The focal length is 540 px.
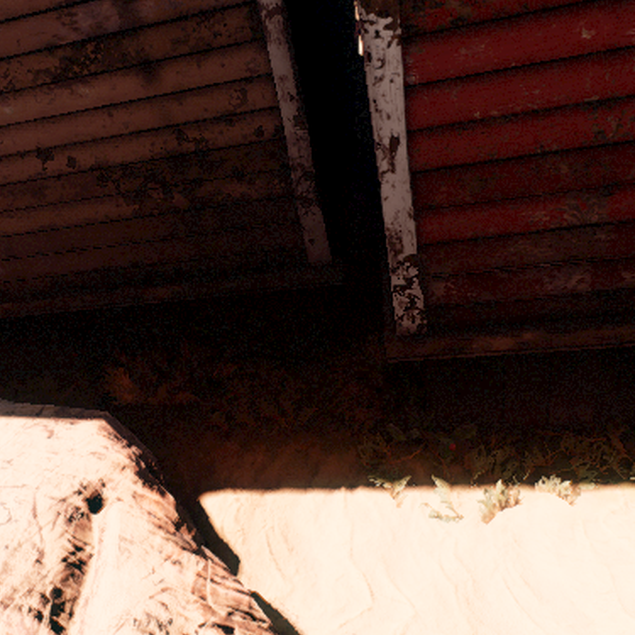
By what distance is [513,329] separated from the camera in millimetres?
3234

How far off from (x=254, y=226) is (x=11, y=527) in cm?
243

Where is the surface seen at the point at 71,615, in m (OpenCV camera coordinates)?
(-1.15, 1.37, 2.55)

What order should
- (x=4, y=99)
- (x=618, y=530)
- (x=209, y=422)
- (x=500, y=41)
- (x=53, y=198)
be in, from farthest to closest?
(x=209, y=422), (x=53, y=198), (x=4, y=99), (x=618, y=530), (x=500, y=41)

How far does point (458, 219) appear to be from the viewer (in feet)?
9.49

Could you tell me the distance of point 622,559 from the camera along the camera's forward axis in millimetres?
3212

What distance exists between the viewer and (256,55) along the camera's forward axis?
328 centimetres

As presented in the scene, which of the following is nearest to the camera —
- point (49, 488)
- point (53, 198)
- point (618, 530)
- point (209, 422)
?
point (49, 488)

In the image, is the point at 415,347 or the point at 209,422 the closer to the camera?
the point at 415,347

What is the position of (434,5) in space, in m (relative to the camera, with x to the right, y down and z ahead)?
(0.50, -1.35, 2.28)

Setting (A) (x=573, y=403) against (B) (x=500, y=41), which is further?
(A) (x=573, y=403)

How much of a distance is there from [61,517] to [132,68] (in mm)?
2760

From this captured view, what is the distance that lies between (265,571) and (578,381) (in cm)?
230

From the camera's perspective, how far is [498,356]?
3.58 metres

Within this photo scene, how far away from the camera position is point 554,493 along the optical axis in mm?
3553

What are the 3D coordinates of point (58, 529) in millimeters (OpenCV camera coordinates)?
(-1368, 1097, 2836)

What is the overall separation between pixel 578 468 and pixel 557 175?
192 centimetres

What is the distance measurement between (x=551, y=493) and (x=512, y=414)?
541 millimetres

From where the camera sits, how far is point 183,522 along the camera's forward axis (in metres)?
3.29

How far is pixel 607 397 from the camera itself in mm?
3711

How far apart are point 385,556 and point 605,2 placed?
121 inches

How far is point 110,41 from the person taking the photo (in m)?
3.27

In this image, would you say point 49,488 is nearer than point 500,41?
No
